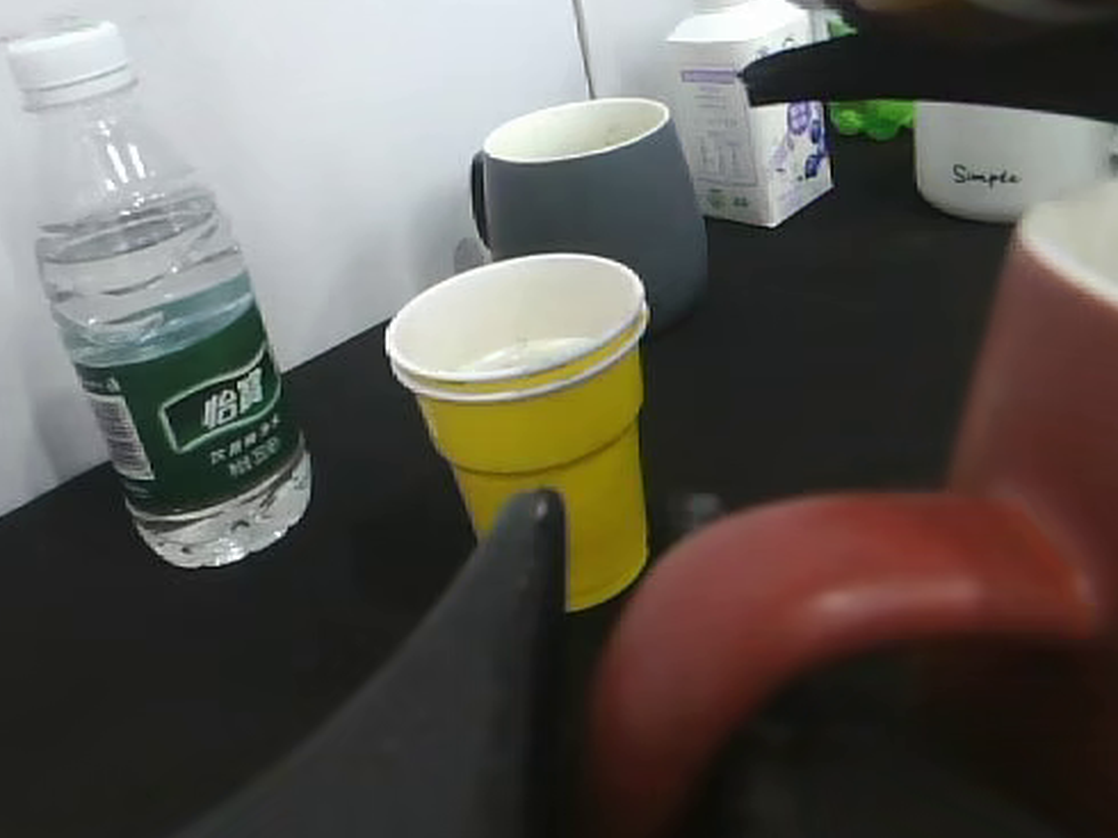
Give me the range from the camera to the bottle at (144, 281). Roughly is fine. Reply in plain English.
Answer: Relative to the camera, the bottle at (144, 281) sits at a depth of 34 cm.
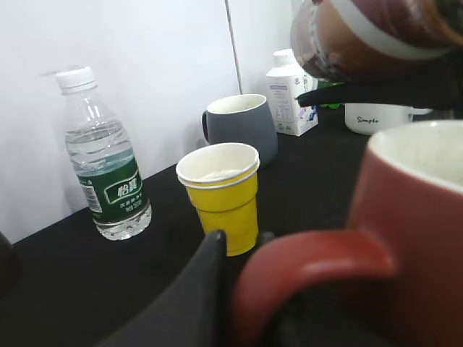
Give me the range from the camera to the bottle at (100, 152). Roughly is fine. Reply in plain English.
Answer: Relative to the camera, the bottle at (100, 152) sits at a depth of 34 cm.
